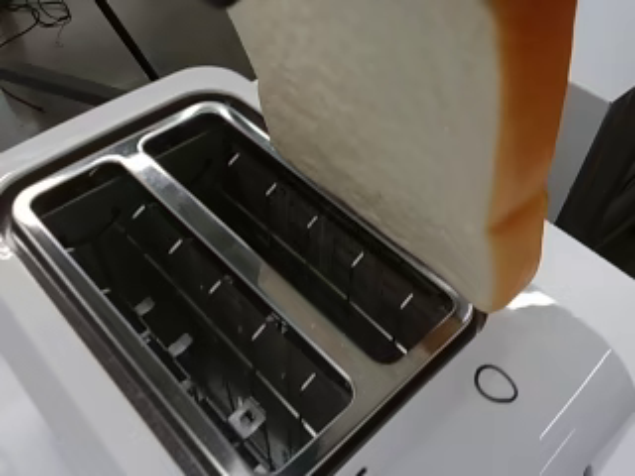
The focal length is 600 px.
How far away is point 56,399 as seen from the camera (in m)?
0.174

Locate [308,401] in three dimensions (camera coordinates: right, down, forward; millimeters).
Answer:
(-4, 55, 201)

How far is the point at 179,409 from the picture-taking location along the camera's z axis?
170 mm

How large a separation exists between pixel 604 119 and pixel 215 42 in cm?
118.7

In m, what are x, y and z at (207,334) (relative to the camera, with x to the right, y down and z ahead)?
(-0.045, 0.038, 0.240)

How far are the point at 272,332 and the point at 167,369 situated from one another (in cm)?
3.7

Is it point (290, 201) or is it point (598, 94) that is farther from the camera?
point (598, 94)

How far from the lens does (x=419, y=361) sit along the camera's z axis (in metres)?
0.180

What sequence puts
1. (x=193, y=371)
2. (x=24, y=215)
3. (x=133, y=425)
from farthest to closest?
(x=193, y=371) > (x=24, y=215) > (x=133, y=425)

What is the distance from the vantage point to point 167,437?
164 mm

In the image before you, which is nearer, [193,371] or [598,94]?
[193,371]

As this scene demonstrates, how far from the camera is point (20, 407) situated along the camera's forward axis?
384mm

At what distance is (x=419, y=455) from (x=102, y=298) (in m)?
0.108

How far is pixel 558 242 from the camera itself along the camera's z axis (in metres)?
0.519

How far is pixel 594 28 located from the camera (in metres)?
1.302

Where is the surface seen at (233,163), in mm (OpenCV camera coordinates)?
(-38, -32, 262)

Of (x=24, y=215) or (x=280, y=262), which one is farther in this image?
(x=280, y=262)

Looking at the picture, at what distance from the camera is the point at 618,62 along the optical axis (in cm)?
121.6

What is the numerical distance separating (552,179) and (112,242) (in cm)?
121.0

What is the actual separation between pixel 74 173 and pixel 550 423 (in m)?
0.182

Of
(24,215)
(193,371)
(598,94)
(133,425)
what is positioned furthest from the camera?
(598,94)

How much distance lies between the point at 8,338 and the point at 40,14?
2017 millimetres

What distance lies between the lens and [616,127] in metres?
1.178
